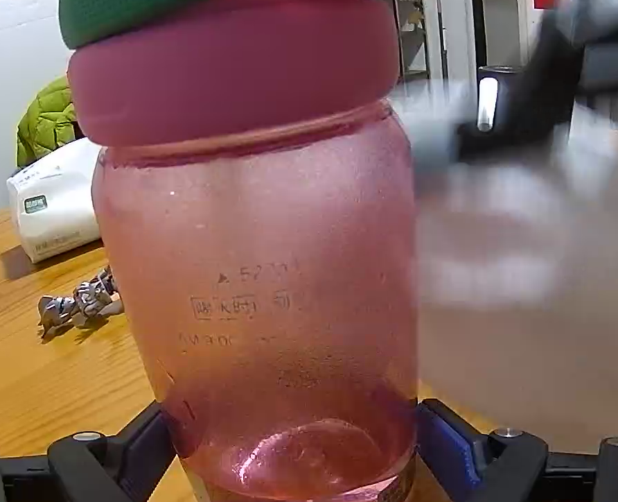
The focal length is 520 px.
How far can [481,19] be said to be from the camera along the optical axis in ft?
8.102

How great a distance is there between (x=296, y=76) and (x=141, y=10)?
26mm

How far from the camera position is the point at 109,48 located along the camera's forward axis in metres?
0.074

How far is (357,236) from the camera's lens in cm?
8.7

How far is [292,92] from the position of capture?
0.075m

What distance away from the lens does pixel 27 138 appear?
1.284m

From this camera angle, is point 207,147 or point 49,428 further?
point 49,428

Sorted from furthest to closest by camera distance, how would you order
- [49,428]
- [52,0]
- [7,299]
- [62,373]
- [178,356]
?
[52,0]
[7,299]
[62,373]
[49,428]
[178,356]

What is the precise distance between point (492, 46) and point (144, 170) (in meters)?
2.832

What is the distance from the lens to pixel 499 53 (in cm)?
247.6

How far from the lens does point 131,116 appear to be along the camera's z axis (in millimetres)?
77

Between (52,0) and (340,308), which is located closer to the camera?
(340,308)

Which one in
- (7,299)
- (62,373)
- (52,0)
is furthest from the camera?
(52,0)

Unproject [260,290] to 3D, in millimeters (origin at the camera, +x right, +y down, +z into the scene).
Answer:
(-8, 7, 88)

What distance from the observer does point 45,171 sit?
39.5 cm

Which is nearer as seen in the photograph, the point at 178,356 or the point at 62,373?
the point at 178,356

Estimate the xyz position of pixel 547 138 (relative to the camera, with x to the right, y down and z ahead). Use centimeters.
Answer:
(6.0, -2.9, 11.9)

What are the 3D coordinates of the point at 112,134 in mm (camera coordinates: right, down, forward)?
(-33, -20, 80)

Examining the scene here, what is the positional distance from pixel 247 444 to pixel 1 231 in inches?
20.84

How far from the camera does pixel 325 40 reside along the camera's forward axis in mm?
75

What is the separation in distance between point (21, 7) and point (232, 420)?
1649mm

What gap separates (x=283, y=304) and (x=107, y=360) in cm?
20.4
